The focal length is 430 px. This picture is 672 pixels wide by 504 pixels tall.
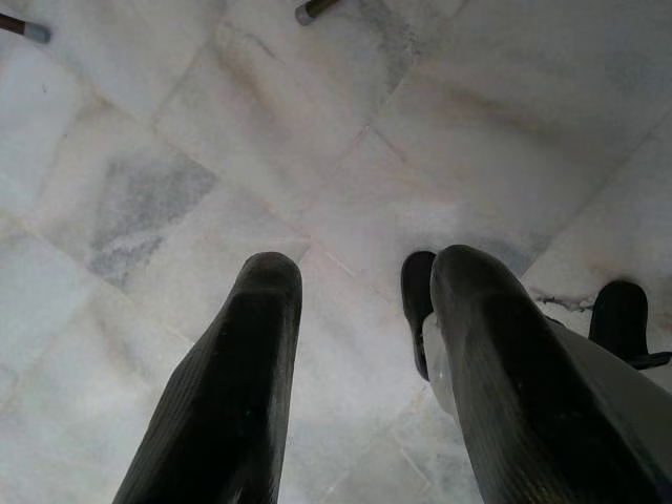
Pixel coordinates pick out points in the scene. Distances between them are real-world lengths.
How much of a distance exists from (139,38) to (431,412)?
74.4 cm

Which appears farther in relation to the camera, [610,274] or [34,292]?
[34,292]

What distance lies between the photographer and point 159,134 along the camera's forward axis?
2.179 feet

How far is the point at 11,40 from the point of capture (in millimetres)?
693

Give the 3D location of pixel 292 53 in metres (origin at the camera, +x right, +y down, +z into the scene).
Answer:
(-0.071, -0.305, 0.648)

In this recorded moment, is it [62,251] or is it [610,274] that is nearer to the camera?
[610,274]

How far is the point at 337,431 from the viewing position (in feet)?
2.18

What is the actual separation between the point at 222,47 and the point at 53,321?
0.53 metres

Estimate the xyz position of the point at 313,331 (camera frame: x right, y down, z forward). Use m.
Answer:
(-0.039, 0.124, 0.659)

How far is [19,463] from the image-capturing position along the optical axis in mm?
727

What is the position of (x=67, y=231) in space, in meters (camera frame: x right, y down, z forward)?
(-0.443, -0.033, 0.689)

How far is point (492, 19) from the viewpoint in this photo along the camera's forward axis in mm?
616

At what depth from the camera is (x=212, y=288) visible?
67.0 centimetres

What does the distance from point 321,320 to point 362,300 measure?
71 millimetres

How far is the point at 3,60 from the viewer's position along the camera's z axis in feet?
2.29

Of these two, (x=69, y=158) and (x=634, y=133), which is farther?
(x=69, y=158)

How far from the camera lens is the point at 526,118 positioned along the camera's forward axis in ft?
2.05

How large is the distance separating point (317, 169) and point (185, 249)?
0.24 metres

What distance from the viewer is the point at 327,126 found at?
0.64 meters

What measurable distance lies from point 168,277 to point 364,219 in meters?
0.33

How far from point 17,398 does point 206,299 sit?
1.256 feet
